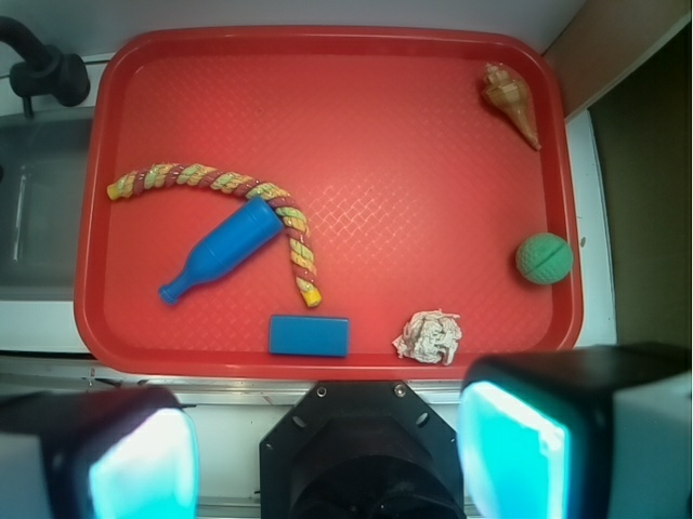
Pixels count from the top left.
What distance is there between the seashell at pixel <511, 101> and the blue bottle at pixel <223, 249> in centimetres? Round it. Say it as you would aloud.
Twenty-eight centimetres
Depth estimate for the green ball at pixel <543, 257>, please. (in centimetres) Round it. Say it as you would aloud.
Twenty-seven centimetres
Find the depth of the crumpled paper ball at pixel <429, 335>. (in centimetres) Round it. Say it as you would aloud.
Twenty-six centimetres
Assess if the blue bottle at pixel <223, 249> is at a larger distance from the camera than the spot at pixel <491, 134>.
No
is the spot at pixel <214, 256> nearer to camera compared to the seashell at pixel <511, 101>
Yes
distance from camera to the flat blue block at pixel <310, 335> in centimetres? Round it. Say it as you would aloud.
Twenty-seven centimetres
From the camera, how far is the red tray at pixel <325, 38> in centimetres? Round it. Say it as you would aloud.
Thirty-one centimetres
